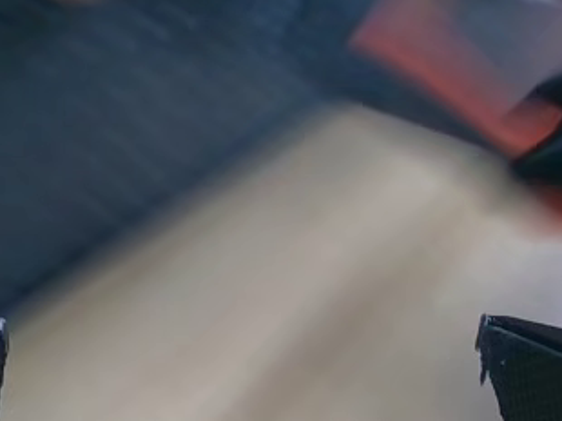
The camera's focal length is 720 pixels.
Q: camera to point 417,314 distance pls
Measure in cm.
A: approximately 38.2 centimetres
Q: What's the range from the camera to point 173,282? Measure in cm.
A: approximately 37.0 centimetres
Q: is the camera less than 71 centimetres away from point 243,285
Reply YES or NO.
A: YES
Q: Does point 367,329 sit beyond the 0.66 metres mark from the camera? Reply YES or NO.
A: NO
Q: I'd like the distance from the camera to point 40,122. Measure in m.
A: approximately 0.262 metres
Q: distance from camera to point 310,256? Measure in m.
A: approximately 0.414 metres
